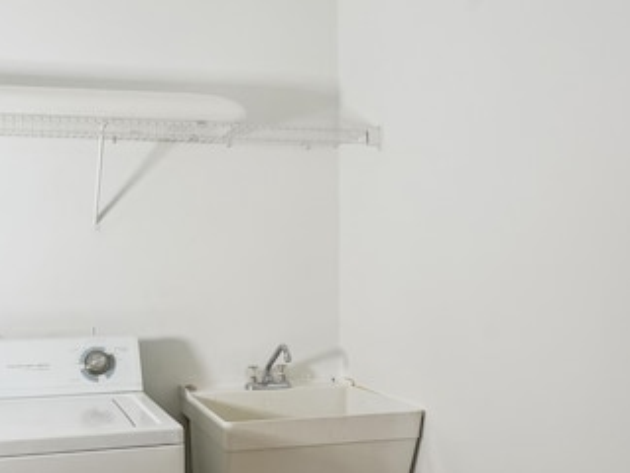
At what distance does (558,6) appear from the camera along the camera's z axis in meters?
1.65

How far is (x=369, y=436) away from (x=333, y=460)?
117 millimetres

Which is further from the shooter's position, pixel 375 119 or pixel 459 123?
pixel 375 119

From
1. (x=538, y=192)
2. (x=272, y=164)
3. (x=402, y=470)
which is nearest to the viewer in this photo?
(x=538, y=192)

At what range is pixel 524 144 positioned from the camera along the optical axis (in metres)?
1.75

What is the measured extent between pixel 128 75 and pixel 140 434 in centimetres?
124

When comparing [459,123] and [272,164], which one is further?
[272,164]

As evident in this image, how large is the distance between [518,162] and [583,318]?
1.29 feet

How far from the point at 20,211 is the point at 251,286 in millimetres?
804

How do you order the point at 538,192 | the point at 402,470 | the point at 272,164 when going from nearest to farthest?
the point at 538,192 → the point at 402,470 → the point at 272,164

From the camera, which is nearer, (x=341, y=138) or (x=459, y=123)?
(x=459, y=123)

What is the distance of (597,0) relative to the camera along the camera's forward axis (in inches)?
60.6

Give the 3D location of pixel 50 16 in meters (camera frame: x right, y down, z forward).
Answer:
(-0.86, -0.71, 2.38)

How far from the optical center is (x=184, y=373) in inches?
98.4

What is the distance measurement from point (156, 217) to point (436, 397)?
1.06 metres

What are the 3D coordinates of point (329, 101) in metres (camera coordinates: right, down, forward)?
(0.05, -0.48, 2.72)

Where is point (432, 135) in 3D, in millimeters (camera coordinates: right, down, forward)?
(314, -277, 2122)

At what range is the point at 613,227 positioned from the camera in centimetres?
149

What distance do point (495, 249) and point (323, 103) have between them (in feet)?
3.55

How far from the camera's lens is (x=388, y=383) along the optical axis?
7.75 ft

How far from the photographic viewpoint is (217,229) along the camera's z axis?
2.56 metres

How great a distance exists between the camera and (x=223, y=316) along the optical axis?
256 cm

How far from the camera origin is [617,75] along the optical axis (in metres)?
1.49
